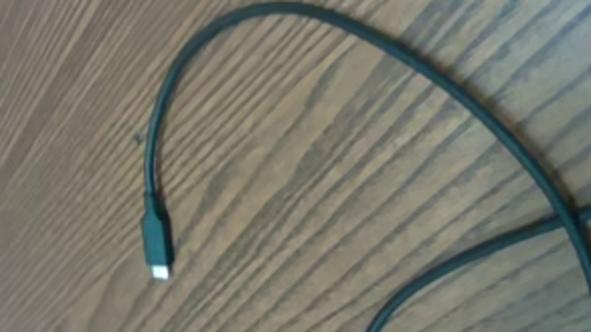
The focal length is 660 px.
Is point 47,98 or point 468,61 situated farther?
point 47,98

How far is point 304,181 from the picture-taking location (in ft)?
0.823

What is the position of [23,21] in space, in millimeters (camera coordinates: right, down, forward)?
(-134, -71, 360)

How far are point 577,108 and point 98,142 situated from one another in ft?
0.769

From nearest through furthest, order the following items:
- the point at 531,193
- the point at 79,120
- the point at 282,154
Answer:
the point at 531,193 → the point at 282,154 → the point at 79,120

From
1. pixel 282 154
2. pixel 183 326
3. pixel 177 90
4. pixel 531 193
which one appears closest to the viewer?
pixel 531 193

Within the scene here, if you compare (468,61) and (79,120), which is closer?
(468,61)

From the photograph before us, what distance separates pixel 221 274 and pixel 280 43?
10.6 centimetres

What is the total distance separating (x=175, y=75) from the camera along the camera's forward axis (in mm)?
286

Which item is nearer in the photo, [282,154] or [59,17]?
[282,154]

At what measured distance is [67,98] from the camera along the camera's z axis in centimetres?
34.7

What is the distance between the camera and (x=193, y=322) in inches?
12.40

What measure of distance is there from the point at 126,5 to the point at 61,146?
0.094 meters

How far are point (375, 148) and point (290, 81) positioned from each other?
0.142 feet

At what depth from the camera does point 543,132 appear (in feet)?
0.606

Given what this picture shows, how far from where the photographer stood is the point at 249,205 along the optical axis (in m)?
0.273

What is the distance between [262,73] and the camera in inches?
10.09

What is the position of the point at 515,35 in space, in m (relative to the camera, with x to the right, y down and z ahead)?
(0.064, -0.038, 0.186)

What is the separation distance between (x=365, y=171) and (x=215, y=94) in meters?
0.077

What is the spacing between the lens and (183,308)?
31.8 cm

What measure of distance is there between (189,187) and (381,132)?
0.107m

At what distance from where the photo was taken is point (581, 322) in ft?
0.608

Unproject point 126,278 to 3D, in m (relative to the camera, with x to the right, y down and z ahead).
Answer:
(-0.084, 0.058, 0.344)
